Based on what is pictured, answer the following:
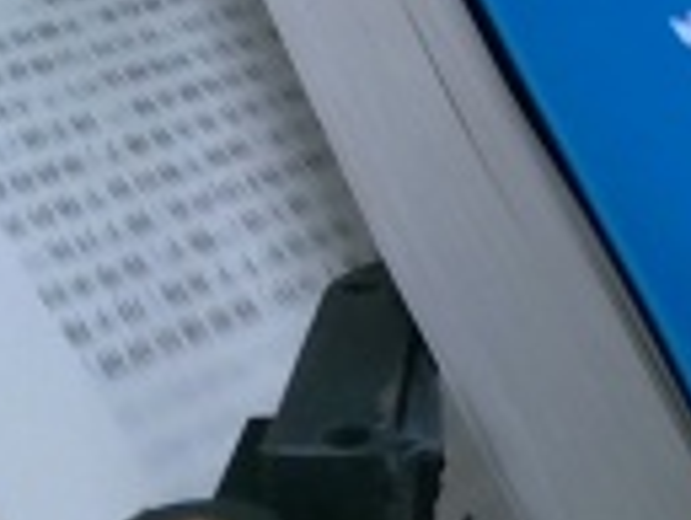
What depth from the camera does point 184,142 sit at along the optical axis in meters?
0.19

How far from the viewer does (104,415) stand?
163 millimetres

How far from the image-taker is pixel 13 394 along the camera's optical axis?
164 mm

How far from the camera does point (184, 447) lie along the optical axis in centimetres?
16.1

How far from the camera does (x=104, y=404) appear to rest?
6.46 inches

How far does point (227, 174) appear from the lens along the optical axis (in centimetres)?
18.5

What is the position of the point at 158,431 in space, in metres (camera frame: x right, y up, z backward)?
(-0.024, -0.023, -0.162)

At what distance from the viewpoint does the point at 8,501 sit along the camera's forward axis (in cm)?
15.5

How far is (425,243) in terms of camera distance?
9.3 centimetres

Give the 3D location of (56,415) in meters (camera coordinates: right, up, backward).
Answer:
(-0.038, -0.021, -0.163)

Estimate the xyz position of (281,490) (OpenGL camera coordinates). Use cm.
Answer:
(-0.4, -1.5, -7.5)

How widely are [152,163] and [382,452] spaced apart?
0.12m

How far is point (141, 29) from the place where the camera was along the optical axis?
0.650 ft
